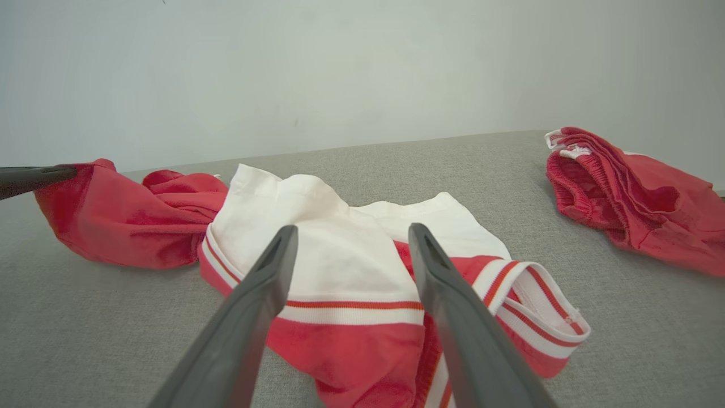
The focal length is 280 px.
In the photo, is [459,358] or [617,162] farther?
[617,162]

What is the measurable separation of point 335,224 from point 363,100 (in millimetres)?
462

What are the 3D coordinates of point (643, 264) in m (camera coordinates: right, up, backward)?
(0.212, -0.030, -0.201)

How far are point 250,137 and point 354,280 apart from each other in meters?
0.56

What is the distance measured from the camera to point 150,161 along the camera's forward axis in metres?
0.64

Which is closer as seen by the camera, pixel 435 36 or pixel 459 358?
pixel 459 358

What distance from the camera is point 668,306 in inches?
6.86

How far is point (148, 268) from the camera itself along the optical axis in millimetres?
243

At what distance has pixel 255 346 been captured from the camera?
70 millimetres

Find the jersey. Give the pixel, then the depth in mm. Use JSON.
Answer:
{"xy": [340, 267], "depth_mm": 169}

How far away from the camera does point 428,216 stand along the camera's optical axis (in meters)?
0.26

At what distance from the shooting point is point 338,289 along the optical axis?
0.16 metres

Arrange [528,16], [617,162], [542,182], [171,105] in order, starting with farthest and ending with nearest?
[171,105]
[528,16]
[542,182]
[617,162]

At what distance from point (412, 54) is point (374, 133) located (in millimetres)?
168

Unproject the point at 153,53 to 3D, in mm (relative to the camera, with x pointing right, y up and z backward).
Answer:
(-408, 334, -521)

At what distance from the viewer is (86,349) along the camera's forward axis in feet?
0.62

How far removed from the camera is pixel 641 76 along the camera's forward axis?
1.802ft

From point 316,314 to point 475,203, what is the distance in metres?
0.19
